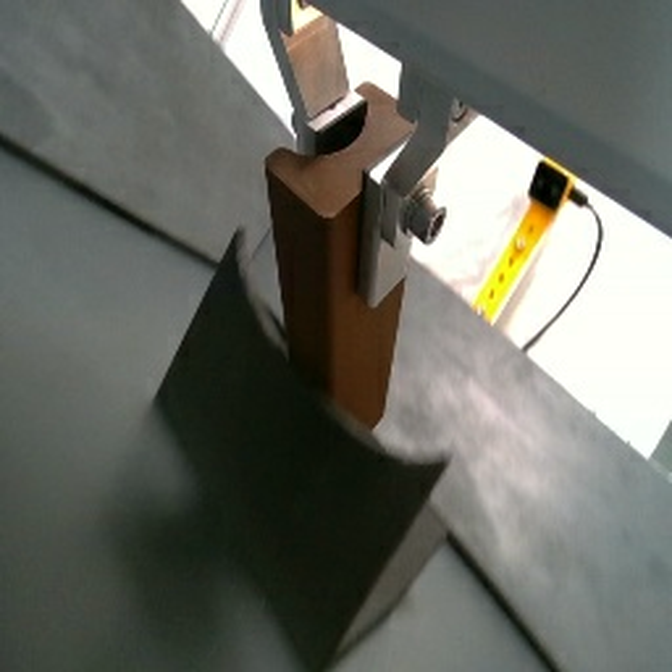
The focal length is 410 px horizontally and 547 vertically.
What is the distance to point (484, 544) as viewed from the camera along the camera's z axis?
32.9 centimetres

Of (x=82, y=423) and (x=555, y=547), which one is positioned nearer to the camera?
(x=82, y=423)

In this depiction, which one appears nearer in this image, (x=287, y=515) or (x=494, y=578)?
(x=287, y=515)

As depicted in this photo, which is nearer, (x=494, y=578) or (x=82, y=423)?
(x=82, y=423)

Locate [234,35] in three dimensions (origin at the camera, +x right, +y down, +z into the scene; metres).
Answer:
(-0.213, -0.520, 0.932)

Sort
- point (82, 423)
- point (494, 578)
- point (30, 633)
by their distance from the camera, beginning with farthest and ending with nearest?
1. point (494, 578)
2. point (82, 423)
3. point (30, 633)

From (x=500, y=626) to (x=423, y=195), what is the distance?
272 millimetres

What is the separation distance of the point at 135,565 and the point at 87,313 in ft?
0.410

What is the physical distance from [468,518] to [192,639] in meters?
0.275

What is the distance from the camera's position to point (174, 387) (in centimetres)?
19.1

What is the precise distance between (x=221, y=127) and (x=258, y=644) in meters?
0.442

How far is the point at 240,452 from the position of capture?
0.167 meters

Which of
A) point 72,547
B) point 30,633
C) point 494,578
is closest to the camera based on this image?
point 30,633

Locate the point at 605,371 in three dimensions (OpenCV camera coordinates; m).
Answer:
(0.334, 0.030, 0.492)

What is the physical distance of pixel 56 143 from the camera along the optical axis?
31.3cm

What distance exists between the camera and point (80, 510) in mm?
124

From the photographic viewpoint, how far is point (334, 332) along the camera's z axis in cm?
13.0

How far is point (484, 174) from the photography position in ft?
1.932

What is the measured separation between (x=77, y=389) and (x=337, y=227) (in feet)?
0.404

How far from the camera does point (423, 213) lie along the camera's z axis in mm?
100

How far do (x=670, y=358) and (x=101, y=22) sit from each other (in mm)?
636

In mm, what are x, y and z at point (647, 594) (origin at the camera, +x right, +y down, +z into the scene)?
(247, 149, 316)

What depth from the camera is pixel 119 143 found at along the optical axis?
1.179 ft
